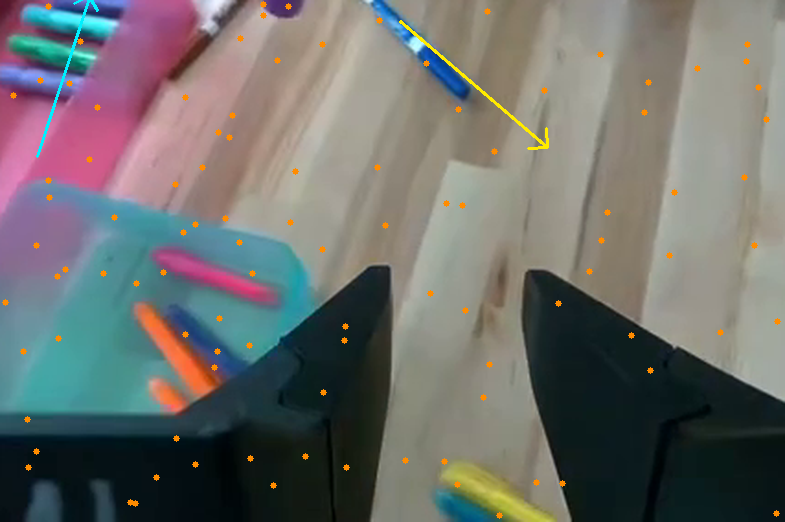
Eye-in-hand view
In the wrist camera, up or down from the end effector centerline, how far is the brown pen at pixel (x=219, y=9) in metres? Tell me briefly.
0.034 m up.
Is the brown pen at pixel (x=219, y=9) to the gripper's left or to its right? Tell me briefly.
For the brown pen at pixel (x=219, y=9), it's left.
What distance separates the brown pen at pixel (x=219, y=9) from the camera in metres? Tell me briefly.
It's 0.455 m away.
